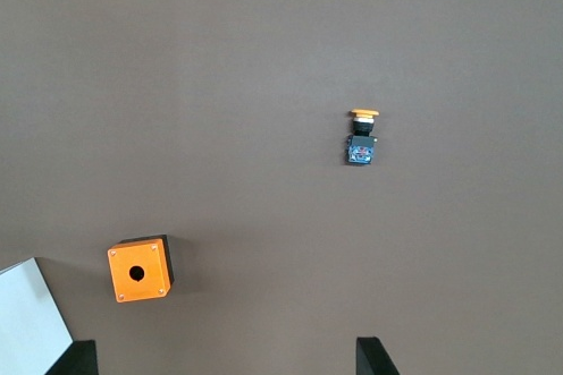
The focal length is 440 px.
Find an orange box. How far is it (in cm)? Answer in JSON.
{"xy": [141, 266], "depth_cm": 61.1}
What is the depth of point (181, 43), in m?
0.640
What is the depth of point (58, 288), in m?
0.679
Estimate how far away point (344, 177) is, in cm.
65.5
